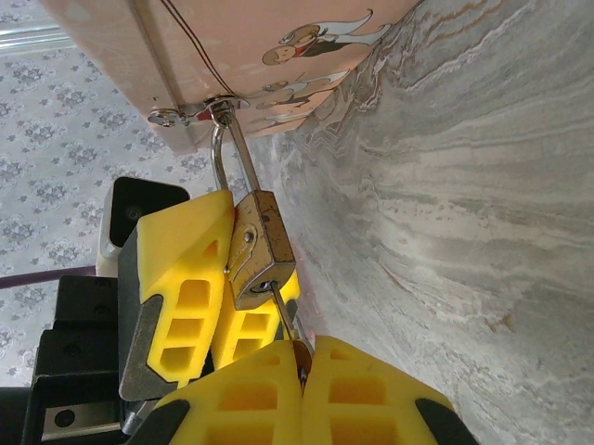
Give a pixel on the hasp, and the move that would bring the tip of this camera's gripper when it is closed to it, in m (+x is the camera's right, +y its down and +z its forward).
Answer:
(200,113), offset (-0.040, -0.078, 0.048)

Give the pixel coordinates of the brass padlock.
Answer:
[260, 246]

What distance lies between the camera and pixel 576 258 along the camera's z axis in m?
0.071

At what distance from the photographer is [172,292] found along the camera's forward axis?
10.9 centimetres

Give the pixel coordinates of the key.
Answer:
[286,320]

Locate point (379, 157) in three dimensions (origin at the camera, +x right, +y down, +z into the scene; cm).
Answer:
(3.2, -2.6, 14.4)

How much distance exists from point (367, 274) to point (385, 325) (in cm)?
2.7

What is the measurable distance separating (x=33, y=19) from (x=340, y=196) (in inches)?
30.22

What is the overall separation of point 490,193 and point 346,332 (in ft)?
0.622

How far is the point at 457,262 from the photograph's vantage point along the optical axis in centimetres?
11.0

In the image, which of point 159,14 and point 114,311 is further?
point 114,311

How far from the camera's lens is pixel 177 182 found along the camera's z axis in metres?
0.695

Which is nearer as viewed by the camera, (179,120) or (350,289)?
(179,120)

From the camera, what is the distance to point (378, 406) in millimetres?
61

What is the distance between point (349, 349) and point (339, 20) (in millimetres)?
85

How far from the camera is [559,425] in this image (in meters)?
0.086

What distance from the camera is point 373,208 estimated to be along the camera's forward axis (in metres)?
0.162

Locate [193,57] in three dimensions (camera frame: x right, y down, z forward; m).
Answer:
(-0.028, -0.045, 0.098)

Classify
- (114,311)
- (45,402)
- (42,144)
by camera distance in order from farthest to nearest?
1. (42,144)
2. (114,311)
3. (45,402)

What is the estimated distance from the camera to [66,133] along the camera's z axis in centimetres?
67.3
